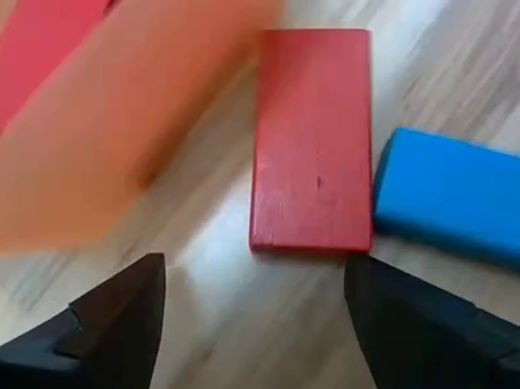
1. How far must the end effector travel sideways and vertically to aim directly at the red block at [312, 137]? Use a full sentence.
Getting the TCP in line with the red block at [312, 137] takes 1.5 centimetres right and 3.3 centimetres up.
2. What depth does the camera see the blue block at [510, 211] at? Use a full sentence.
Along the camera's viewing axis, the blue block at [510, 211] is 10.0 centimetres out.
3. How far does the hand need to go straight ahead to be even with the red block at [312, 137]? Use a full sentence.
Counting only the direction the gripper points, the red block at [312, 137] is ahead of the jaw tips by 1.1 centimetres.
4. What is the two-direction offset between the gripper axis and the blue block at [510, 211]? Use a full sentence.
To aim the arm at the blue block at [510, 211], jog it 5.9 centimetres right and 1.9 centimetres up.
